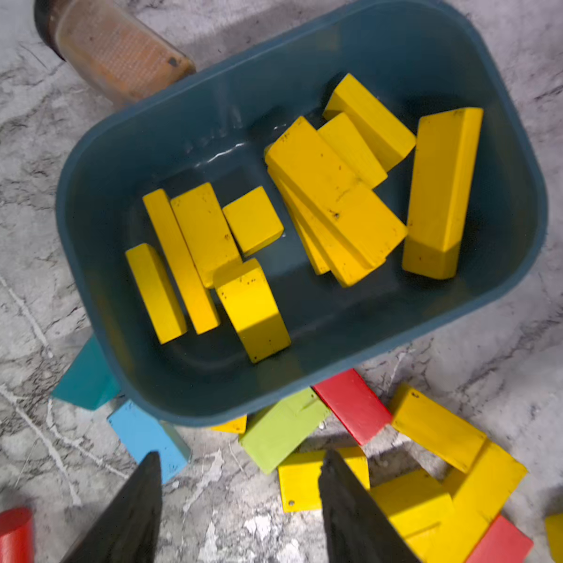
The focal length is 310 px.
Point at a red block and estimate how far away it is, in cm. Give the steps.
Location: (346, 393)
Opposite edges: (337, 417), (370, 390)
Size in the image = sqrt((370 - 337)**2 + (417 - 390)**2) = 43 px
Physical size ~ 2.7 cm
Distance from the camera = focal length * physical size / size in the image = 310 * 2.7 / 43 = 19.5 cm
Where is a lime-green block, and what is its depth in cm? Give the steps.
Location: (280, 427)
Opposite edges: (250, 456), (315, 393)
Size in the image = sqrt((315 - 250)**2 + (456 - 393)**2) = 91 px
Physical size ~ 5.8 cm
Distance from the camera = focal length * physical size / size in the image = 310 * 5.8 / 91 = 19.8 cm
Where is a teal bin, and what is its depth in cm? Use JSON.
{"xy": [189, 137], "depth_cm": 20.2}
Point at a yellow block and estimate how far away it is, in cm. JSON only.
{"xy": [449, 132], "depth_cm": 17.1}
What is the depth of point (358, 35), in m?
0.176
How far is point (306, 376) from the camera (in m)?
0.159
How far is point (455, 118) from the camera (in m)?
0.167
